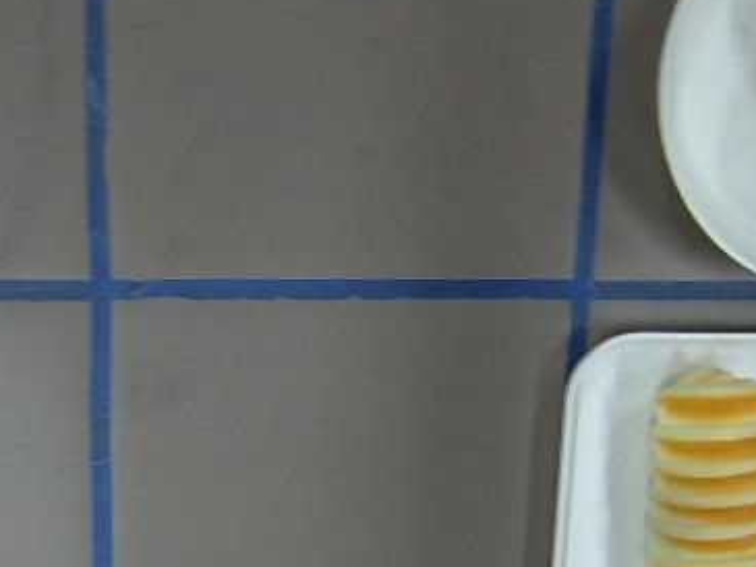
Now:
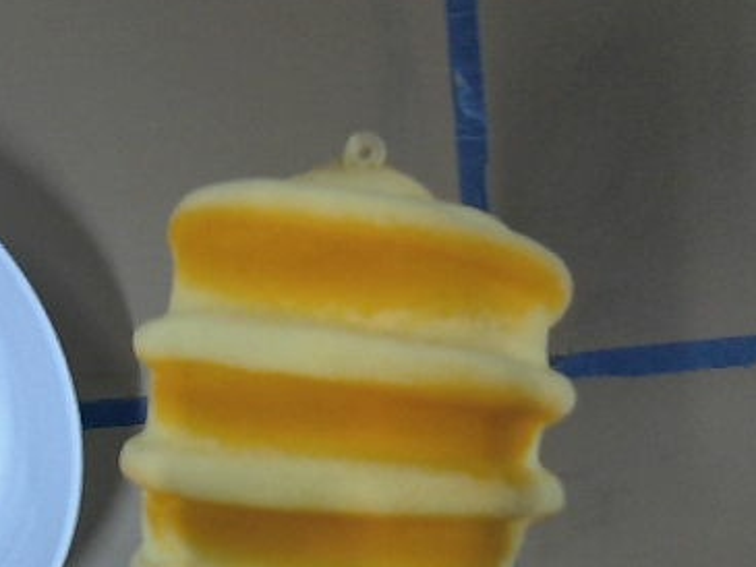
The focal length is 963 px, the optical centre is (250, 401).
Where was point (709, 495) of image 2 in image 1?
[244, 386]
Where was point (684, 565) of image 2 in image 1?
[226, 434]
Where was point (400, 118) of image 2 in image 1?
[49, 103]
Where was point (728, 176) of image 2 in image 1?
[263, 172]
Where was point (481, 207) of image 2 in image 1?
[101, 171]
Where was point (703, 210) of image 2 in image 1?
[247, 192]
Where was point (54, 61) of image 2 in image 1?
out of view
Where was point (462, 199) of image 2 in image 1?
[88, 164]
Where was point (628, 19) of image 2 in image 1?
[204, 59]
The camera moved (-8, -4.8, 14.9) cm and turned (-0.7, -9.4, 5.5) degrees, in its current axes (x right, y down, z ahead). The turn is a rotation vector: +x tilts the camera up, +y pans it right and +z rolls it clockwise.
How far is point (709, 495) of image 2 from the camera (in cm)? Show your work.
In image 1: (244, 386)
Lens distortion: small
Without the rotation = (244, 386) rotated by (0.7, 9.4, -5.5) degrees = (401, 367)
Disparity in x = 401 − 709 = -308 px
Pixels from centre = 401 − 250 = 151 px
Depth = (focal length × move right − pixels from centre × move ahead) / disparity = (963 × (-8) − 151 × 14.9) / (-308) = (-7704 − 2249.9) / (-308) = -9953.9 / (-308) = 32.3 cm
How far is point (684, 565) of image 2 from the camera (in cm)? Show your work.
In image 1: (226, 434)
Lens distortion: small
Without the rotation = (226, 434) rotated by (0.7, 9.4, -5.5) degrees = (387, 417)
Disparity in x = 387 − 684 = -297 px
Pixels from centre = 387 − 250 = 137 px
Depth = (focal length × move right − pixels from centre × move ahead) / disparity = (963 × (-8) − 137 × 14.9) / (-297) = (-7704 − 2041.3) / (-297) = -9745.3 / (-297) = 32.8 cm
